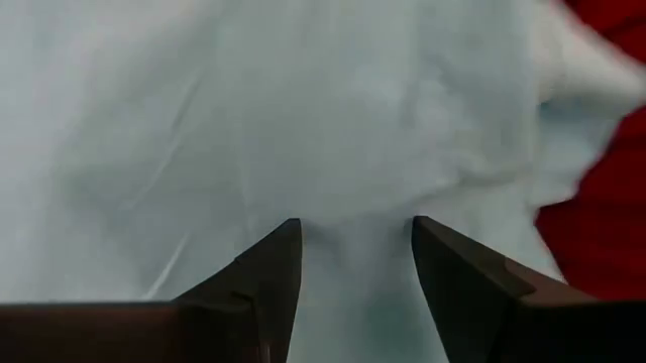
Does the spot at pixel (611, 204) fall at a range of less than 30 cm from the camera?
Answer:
yes
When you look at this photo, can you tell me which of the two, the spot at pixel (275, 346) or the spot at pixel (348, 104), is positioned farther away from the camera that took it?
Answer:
The spot at pixel (348, 104) is the farther one.
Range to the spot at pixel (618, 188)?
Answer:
About 15.9 cm from the camera.
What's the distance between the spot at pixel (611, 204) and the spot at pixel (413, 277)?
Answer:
11.6 cm or so.
